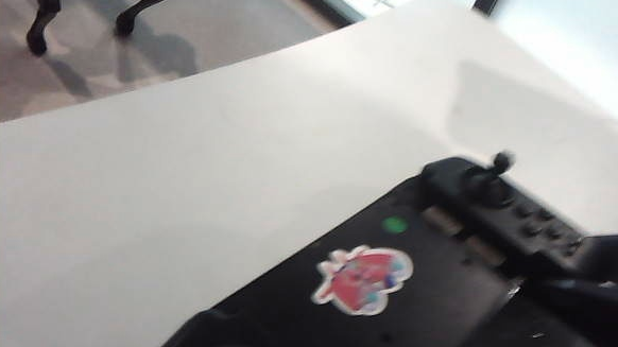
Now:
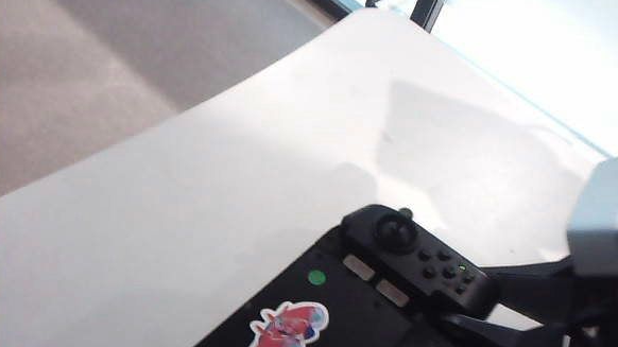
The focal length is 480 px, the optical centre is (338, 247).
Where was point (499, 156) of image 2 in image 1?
[577, 143]
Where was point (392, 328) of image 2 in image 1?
[487, 288]
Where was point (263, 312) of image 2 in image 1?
[335, 253]
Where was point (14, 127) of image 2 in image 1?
hidden
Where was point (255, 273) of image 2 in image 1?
[317, 223]
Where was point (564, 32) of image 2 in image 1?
[600, 75]
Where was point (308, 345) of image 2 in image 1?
[389, 295]
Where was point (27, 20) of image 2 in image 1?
[69, 36]
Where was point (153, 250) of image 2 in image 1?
[203, 186]
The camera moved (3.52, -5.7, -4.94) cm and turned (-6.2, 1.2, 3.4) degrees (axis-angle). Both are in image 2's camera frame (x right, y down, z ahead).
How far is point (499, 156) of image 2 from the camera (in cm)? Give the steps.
In image 1: (577, 143)
Lens distortion: small
Corrected for the turn = (577, 143) rotated by (6.2, -1.2, -3.4) degrees = (564, 74)
Disparity in y = 74 - 156 = -82 px
Pixels from centre = 74 - 247 = -173 px
Depth = (focal length × move down - pixels from centre × move ahead) / disparity = (480 × (-5.7) - (-173) × (-4.94)) / (-82) = (-2736 - 854.62) / (-82) = -3590.62 / (-82) = 43.8 cm
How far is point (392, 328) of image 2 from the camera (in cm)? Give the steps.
In image 1: (487, 288)
Lens distortion: small
Corrected for the turn = (487, 288) rotated by (6.2, -1.2, -3.4) degrees = (476, 227)
Disparity in y = 227 - 328 = -101 px
Pixels from centre = 227 - 247 = -20 px
Depth = (focal length × move down - pixels from centre × move ahead) / disparity = (480 × (-5.7) - (-20) × (-4.94)) / (-101) = (-2736 - 98.8) / (-101) = -2834.8 / (-101) = 28.1 cm
